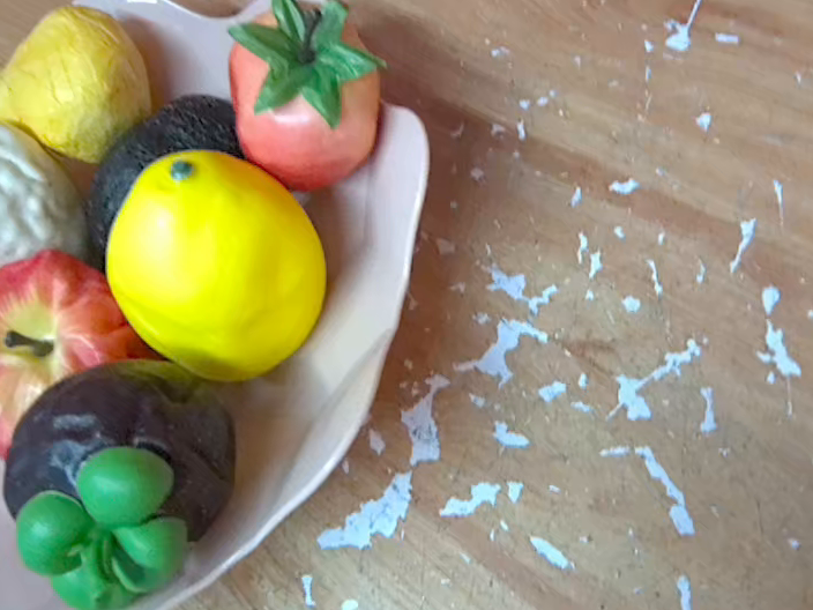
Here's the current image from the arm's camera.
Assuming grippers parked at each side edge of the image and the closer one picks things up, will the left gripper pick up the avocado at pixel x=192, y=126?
yes

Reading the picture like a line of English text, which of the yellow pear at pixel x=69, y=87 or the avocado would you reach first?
the yellow pear

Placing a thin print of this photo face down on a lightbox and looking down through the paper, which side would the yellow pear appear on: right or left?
right

